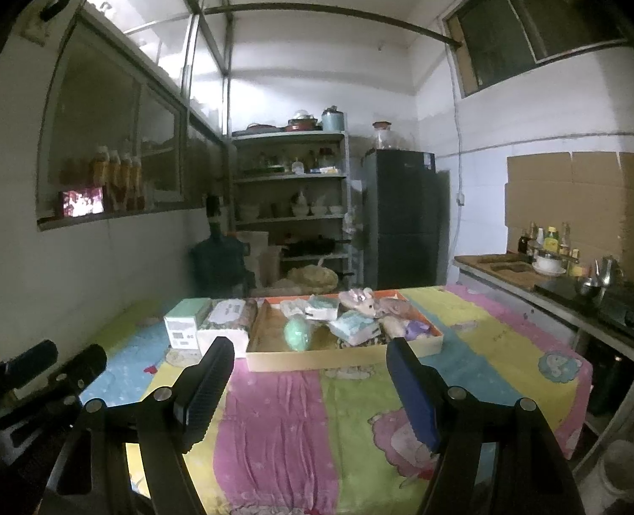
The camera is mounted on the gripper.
* **point column 191, row 453 depth (inches):** 7.4
* **green egg-shaped toy position in the image:** column 298, row 331
* **range to point column 295, row 73 (inches):** 88.1
* **measured depth of the shallow cardboard tray (inches):** 13.5
